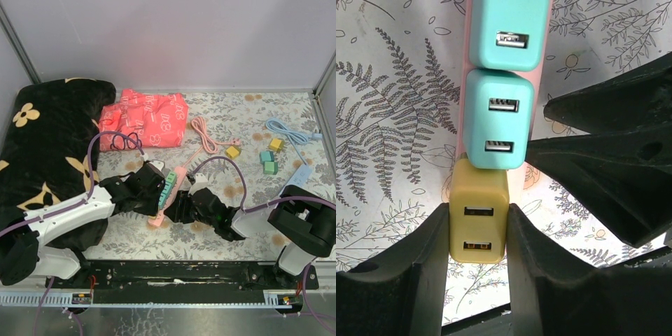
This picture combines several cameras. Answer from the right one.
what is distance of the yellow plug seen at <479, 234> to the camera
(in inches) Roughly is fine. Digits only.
5

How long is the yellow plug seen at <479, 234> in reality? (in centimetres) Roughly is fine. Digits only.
4

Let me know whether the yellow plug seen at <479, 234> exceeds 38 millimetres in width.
no

